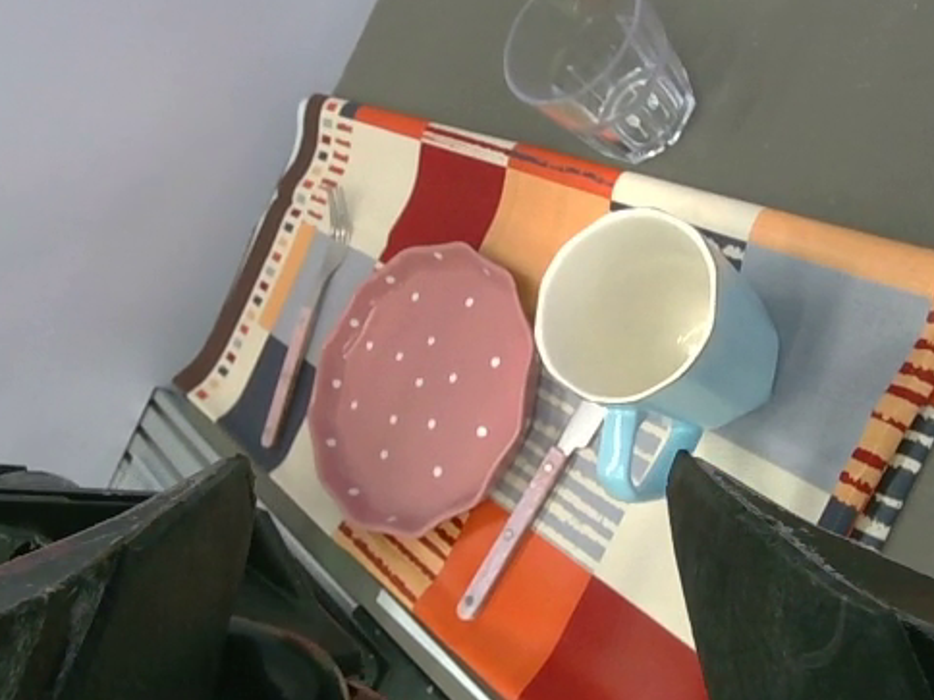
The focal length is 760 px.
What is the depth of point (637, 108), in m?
0.412
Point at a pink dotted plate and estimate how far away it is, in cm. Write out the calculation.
Pixel: (427, 373)
Endpoints: (388, 534), (460, 244)
Span in pixels = √((460 - 388)² + (534 - 244)²) = 299 px
True span ≈ 19.4 cm
Depth = focal length · true span / span in pixels = 760 · 19.4 / 299 = 49.3 cm
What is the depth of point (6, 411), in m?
0.640
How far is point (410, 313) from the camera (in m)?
0.530
